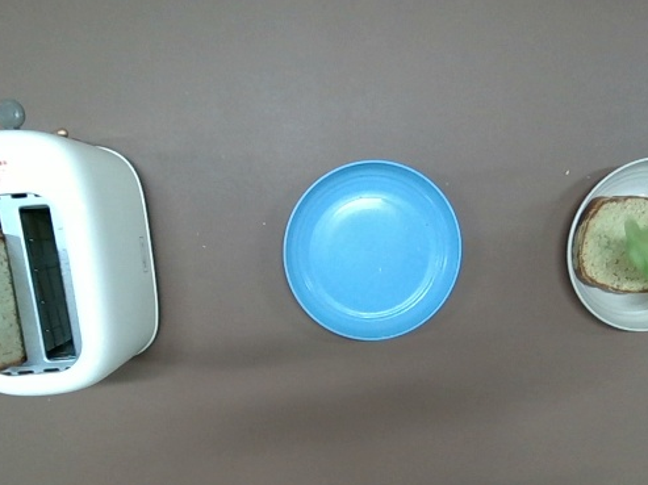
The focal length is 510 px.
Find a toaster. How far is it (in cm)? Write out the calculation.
Position in the image: (65, 201)
Endpoints: (25, 130), (67, 391)
Span in pixels = √((67 - 25)² + (391 - 130)²) = 264 px
True span ≈ 21.7 cm
Depth = focal length · true span / span in pixels = 510 · 21.7 / 264 = 41.9 cm
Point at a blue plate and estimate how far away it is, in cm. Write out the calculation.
Position in the image: (372, 242)
Endpoints: (372, 161), (372, 339)
Span in pixels = 339 - 161 = 178 px
True span ≈ 19.9 cm
Depth = focal length · true span / span in pixels = 510 · 19.9 / 178 = 57.0 cm
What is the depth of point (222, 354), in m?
0.606
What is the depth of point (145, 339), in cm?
55.2
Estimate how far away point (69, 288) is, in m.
0.423
